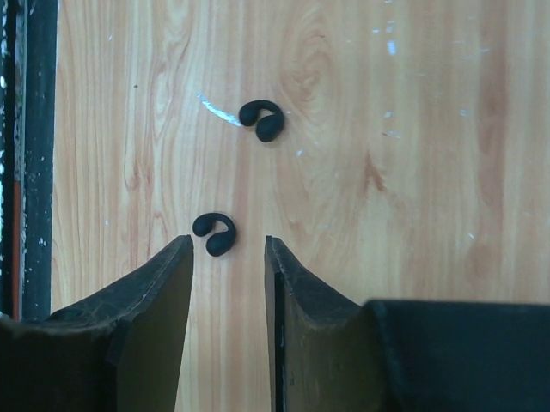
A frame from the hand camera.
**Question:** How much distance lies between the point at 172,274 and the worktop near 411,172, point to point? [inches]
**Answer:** ~6in

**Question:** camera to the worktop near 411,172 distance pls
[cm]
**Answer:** ~22cm

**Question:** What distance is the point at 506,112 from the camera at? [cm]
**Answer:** ~22cm

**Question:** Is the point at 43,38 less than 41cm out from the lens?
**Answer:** yes

